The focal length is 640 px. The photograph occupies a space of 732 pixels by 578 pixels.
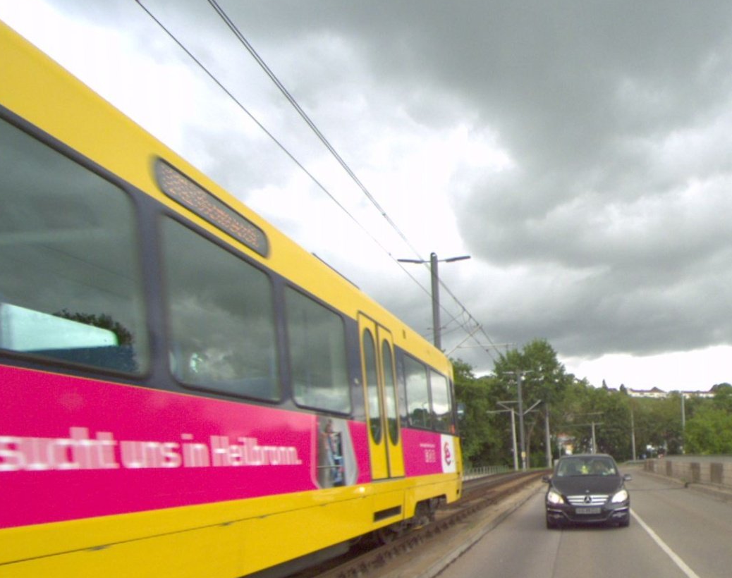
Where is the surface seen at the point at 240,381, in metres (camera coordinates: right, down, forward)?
(-1.45, 1.18, 8.95)

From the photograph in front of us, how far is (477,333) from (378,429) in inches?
671

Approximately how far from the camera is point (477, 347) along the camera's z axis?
84.7 feet

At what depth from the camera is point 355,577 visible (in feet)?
27.0

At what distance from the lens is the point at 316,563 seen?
6138 mm

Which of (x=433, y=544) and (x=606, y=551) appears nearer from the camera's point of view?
(x=606, y=551)

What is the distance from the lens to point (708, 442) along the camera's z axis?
63459mm

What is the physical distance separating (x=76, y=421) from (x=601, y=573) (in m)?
7.06

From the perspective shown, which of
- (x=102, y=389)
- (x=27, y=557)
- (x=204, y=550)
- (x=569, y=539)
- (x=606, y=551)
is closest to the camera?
(x=27, y=557)

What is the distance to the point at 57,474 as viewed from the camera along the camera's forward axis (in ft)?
11.9

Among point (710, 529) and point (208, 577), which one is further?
point (710, 529)

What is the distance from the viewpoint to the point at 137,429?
4.23 m

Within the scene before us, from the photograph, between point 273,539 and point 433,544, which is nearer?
point 273,539

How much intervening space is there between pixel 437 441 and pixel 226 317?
4.14 meters

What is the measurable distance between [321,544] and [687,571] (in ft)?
17.1

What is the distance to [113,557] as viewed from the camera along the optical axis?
3.82m

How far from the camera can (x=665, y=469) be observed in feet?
110

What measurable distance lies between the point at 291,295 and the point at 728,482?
18.1 metres

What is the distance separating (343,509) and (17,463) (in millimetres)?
3856

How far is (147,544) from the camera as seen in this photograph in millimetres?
4064

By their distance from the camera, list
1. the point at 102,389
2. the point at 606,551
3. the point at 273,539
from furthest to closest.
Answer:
the point at 606,551 > the point at 273,539 > the point at 102,389

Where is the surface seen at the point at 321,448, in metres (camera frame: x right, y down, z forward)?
(-0.42, 1.54, 6.63)

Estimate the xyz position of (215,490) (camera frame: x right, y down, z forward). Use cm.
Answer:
(-99, 138, 477)
